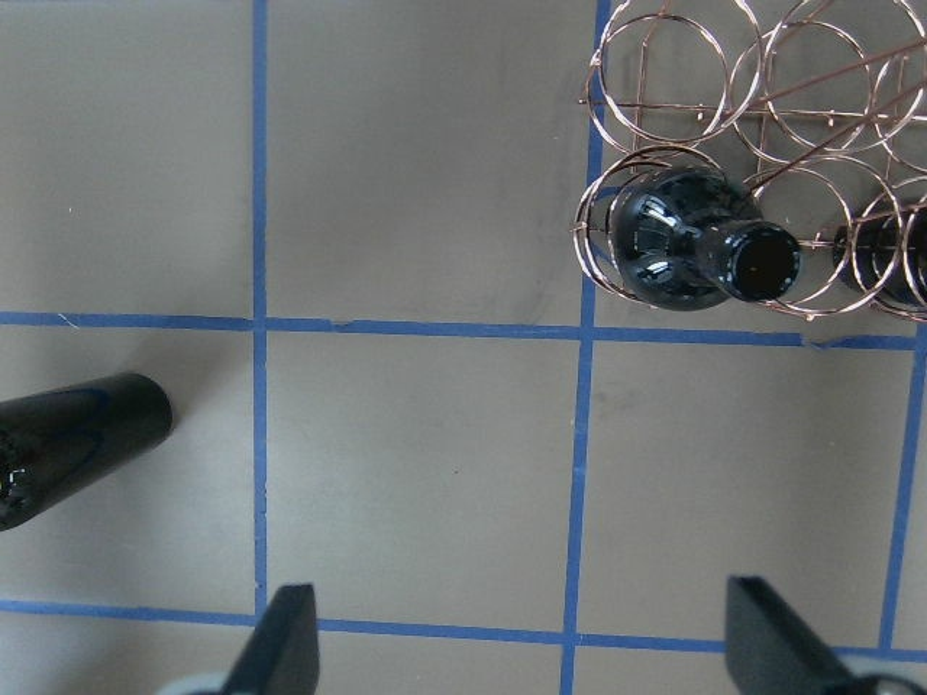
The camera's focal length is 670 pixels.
9.3 cm forward along the gripper axis — would that still leave it short of the bottle seen at [693, 245]? Yes.
What move in the plane perpendicular to the gripper's axis makes the tool tip face the bottle seen at [693, 245] head-on? Reply in plain English. Adjust 8.3 cm right and 9.0 cm up.
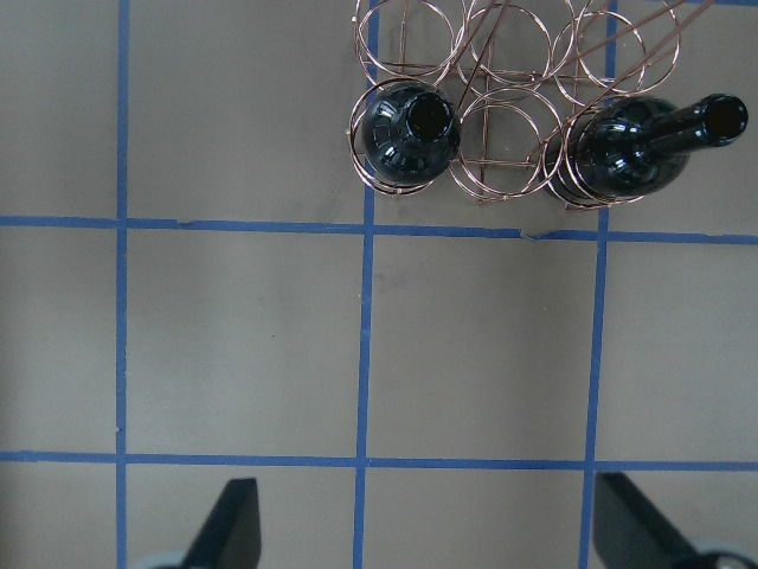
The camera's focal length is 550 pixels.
34 cm forward along the gripper axis — would that still leave it short of the bottle seen at [411, 125]? No.
